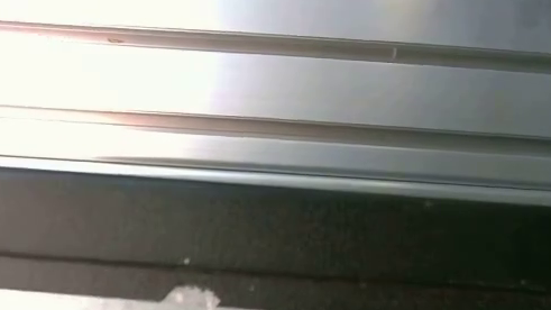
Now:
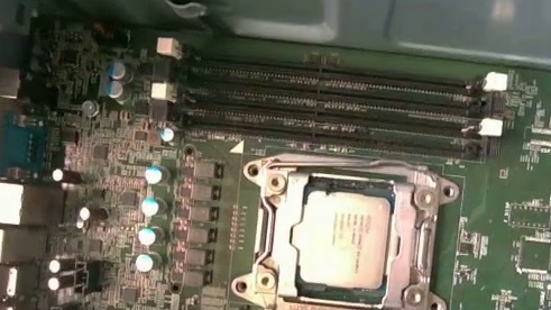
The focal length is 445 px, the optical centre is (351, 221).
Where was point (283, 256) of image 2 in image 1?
out of view
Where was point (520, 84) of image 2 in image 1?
out of view
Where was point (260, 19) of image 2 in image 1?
hidden
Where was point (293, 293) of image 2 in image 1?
out of view
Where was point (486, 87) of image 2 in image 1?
out of view
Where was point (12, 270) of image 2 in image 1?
out of view
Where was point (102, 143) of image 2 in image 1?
out of view
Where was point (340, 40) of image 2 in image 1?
hidden
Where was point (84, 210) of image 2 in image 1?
out of view
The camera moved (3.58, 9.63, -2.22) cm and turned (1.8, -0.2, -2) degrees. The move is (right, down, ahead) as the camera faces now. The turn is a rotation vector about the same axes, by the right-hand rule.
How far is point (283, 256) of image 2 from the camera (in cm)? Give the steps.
Same point in image 1: out of view, so can't triangulate
Estimated depth ~ 21.1 cm
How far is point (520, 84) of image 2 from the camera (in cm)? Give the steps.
Same point in image 1: out of view, so can't triangulate
Estimated depth ~ 21.7 cm
